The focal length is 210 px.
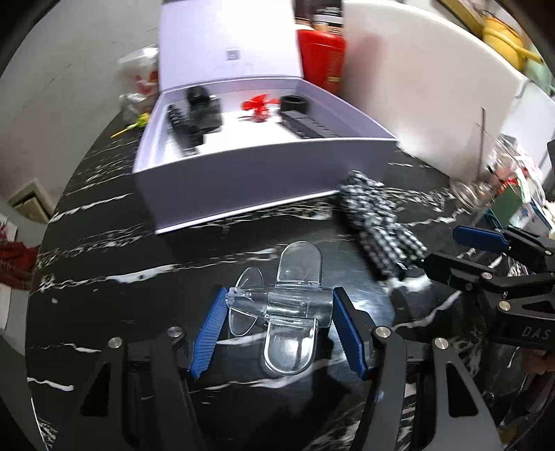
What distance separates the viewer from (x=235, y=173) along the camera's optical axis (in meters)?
0.138

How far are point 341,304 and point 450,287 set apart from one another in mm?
129

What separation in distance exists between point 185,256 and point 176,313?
0.042 meters

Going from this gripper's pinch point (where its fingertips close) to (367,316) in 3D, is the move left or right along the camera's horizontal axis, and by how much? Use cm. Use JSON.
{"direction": "right", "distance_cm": 4.2}

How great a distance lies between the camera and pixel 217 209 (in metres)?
0.158

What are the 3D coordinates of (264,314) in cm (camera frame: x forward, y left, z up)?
(10.6, 0.6, -4.2)

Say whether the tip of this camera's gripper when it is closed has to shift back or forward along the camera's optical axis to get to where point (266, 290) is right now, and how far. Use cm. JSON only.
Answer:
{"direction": "back", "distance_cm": 2.1}

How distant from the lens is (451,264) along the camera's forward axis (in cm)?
9.6

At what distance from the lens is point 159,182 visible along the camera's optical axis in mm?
119

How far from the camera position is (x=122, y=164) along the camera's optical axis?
0.680 feet

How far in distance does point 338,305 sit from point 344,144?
119mm

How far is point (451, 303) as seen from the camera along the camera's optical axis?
0.129 metres

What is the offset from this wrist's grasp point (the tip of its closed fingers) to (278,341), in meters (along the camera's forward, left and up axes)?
(-0.029, -0.001, -0.021)

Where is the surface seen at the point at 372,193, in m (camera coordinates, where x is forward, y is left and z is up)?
(0.164, -0.080, 0.035)

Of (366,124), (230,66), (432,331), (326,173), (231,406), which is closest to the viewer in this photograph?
(231,406)

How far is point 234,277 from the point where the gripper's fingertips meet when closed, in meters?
0.028

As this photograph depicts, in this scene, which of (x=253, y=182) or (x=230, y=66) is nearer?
(x=253, y=182)

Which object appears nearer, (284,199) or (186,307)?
(186,307)

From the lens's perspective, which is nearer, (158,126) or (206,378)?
(206,378)

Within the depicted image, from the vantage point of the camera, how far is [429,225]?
181 mm

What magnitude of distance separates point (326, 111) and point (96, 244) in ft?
1.023

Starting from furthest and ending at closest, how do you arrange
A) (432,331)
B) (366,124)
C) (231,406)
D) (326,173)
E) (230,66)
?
(230,66) > (366,124) > (326,173) > (432,331) > (231,406)

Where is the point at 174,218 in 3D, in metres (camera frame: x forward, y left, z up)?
(0.148, 0.077, 0.012)

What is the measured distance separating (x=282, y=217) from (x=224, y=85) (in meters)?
0.239

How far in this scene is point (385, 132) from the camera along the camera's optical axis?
6.93 inches

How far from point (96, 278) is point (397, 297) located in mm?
230

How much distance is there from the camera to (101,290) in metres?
0.115
